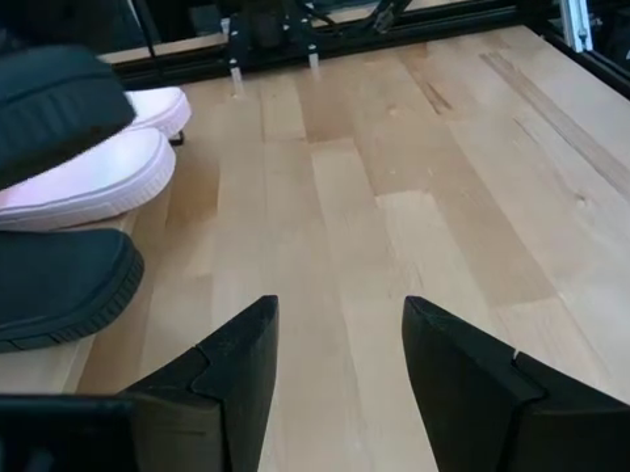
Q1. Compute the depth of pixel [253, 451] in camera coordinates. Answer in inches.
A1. About 3.0 inches.

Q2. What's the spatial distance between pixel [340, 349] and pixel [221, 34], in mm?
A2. Roughly 576 millimeters in a straight line.

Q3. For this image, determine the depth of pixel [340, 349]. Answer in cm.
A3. Roughly 27.4 centimeters from the viewpoint.

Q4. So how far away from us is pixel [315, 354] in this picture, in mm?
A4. Maybe 273 millimeters.

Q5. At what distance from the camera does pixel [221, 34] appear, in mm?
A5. Estimated at 665 millimeters.

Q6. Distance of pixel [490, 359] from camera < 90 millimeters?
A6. Yes.

